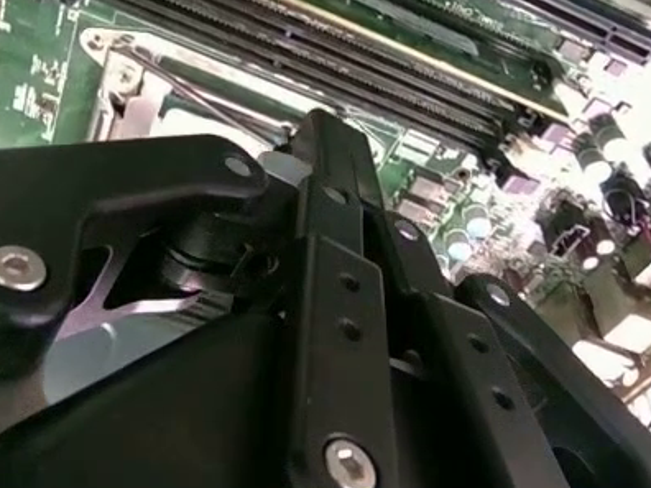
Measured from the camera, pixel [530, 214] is 0.23 m away.
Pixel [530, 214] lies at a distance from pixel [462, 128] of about 0.05 m.
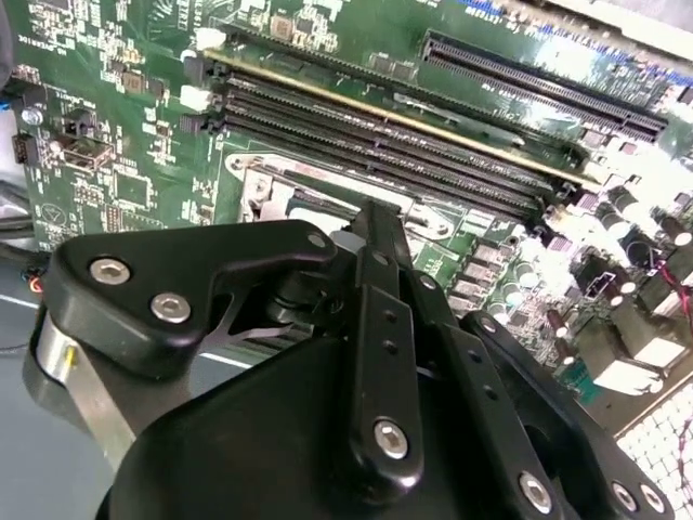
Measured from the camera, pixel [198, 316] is 0.07 m away.
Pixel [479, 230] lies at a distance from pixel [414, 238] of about 0.03 m.
